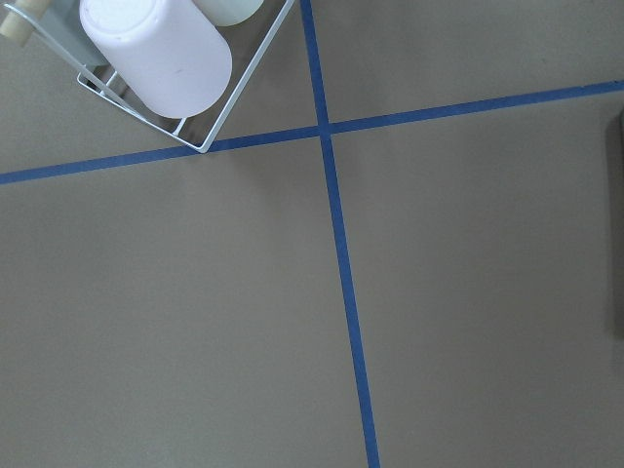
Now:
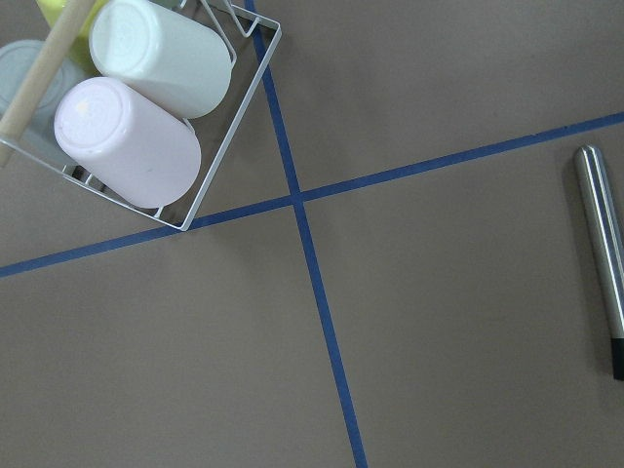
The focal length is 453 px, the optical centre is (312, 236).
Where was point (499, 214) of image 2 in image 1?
[535, 167]
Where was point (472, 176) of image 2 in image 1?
[511, 124]
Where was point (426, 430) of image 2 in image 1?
[434, 377]
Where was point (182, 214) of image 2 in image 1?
[202, 134]
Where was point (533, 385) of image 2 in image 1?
[547, 343]
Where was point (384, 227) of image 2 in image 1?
[413, 169]
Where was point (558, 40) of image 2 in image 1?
out of view
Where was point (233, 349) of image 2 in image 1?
[245, 279]
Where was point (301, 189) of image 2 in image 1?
[330, 121]
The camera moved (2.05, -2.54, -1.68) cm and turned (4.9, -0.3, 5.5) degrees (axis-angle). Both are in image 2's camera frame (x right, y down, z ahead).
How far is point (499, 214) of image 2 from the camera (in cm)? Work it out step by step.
In image 1: (535, 167)
Lens distortion: small
Without the rotation = (535, 167) rotated by (-4.9, 0.3, -5.5) degrees = (530, 185)
Parallax in x = 530 - 499 = 31 px
Pixels from centre = 530 - 312 = 218 px
Depth = (focal length * move right - pixels from centre * move ahead) / parallax = (453 * 2.05 - 218 * (-1.68)) / 31 = (928.65 - (-366.24)) / 31 = 1294.89 / 31 = 41.8 cm
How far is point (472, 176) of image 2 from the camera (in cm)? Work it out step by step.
In image 1: (511, 124)
Lens distortion: small
Without the rotation = (511, 124) rotated by (-4.9, 0.3, -5.5) degrees = (500, 146)
Parallax in y = 146 - 176 = -30 px
Pixels from centre = 146 - 236 = -90 px
Depth = (focal length * move down - pixels from centre * move ahead) / parallax = (453 * (-2.54) - (-90) * (-1.68)) / (-30) = (-1150.62 - 151.2) / (-30) = -1301.82 / (-30) = 43.4 cm
